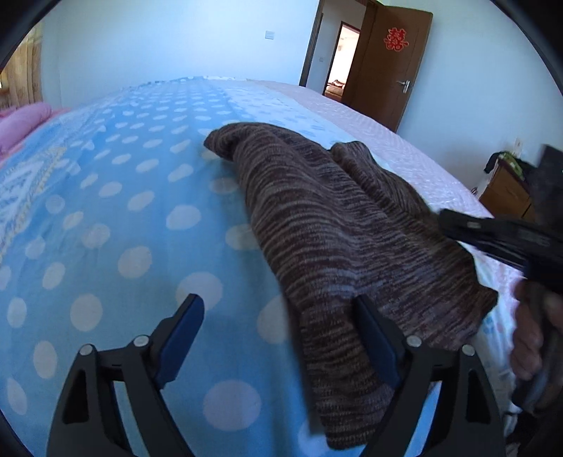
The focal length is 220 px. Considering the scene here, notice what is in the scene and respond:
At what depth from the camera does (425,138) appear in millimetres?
1597

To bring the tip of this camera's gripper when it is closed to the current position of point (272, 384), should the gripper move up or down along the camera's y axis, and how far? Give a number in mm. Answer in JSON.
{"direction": "down", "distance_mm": 45}

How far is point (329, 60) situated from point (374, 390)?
4.620 m

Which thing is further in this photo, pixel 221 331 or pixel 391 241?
pixel 391 241

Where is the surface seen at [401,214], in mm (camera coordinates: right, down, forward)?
(123, -24, 182)

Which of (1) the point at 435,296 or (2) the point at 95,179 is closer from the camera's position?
(1) the point at 435,296

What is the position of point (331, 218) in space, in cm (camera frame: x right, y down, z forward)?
(3.7, -1.4, 13.8)

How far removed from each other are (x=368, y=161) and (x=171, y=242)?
0.226 m

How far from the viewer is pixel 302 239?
12.4 cm

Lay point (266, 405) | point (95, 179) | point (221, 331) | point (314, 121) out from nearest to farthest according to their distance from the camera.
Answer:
point (266, 405), point (221, 331), point (95, 179), point (314, 121)

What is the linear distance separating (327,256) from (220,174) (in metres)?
0.155

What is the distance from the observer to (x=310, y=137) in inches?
13.67

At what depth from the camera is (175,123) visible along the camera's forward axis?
0.322 meters

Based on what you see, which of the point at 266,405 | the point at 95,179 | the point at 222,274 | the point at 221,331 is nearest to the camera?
the point at 266,405

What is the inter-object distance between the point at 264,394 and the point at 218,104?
0.537 meters

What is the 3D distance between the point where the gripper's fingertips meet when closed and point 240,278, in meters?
0.026

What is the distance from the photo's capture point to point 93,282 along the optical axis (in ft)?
0.375

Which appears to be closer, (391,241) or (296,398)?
(296,398)

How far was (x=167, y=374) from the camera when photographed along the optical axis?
6.3 cm

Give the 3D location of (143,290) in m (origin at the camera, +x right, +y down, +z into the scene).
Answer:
(-0.088, 0.034, 0.121)

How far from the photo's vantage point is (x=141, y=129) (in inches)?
11.76

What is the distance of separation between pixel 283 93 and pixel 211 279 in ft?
2.609

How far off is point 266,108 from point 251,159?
376 millimetres

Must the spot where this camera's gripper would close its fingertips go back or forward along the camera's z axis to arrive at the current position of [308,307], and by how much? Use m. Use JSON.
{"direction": "back", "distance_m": 0.022}

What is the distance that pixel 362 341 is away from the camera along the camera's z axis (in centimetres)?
9.1

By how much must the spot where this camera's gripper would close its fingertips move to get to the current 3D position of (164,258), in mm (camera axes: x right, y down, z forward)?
(-80, -21, 10)

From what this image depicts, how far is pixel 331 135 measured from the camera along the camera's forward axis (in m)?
0.391
